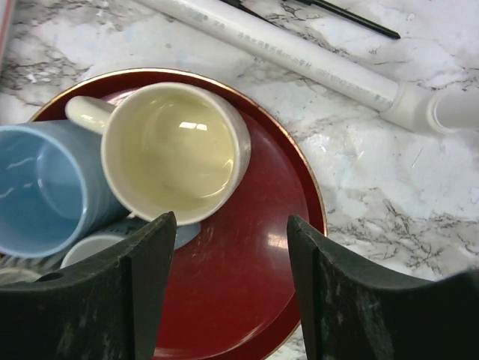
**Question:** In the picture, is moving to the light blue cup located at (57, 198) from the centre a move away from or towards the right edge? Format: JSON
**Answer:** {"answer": "away from"}

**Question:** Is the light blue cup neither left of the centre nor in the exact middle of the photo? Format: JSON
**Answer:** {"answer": "no"}

